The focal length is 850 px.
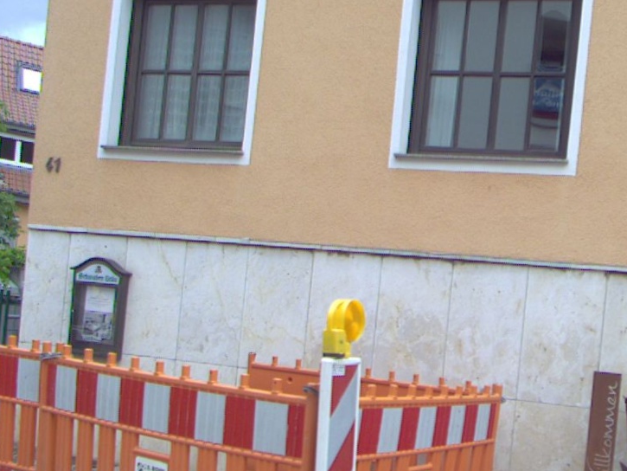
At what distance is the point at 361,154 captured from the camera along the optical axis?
7104mm

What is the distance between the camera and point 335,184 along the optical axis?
282 inches

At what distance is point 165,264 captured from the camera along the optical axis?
785cm

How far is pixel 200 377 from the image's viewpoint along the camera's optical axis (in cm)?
754

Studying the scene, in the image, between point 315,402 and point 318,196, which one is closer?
point 315,402

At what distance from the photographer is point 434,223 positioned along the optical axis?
22.1ft

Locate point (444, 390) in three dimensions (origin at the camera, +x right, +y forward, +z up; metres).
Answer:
(0.96, 6.21, -1.09)

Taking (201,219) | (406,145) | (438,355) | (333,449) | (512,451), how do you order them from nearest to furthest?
(333,449), (512,451), (438,355), (406,145), (201,219)

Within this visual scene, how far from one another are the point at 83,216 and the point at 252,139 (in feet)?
5.78

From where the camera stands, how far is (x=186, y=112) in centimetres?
845

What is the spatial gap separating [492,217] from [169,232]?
2878 mm

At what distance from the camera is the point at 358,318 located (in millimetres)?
6947

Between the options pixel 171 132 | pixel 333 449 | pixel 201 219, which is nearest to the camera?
pixel 333 449

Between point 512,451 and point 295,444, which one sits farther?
point 512,451

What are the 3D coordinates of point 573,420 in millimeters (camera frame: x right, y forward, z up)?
(1906, 6011, -1295)

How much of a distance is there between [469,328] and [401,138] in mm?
1565

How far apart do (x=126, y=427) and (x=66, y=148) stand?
12.9 feet

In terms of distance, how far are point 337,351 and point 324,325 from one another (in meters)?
0.29

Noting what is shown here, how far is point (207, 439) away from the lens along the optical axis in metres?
4.63

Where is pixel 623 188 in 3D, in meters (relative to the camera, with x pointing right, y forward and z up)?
(2.26, 6.08, 0.36)

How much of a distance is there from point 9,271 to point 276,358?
11.4 metres

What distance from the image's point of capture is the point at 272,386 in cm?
697

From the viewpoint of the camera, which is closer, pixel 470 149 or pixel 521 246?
pixel 521 246
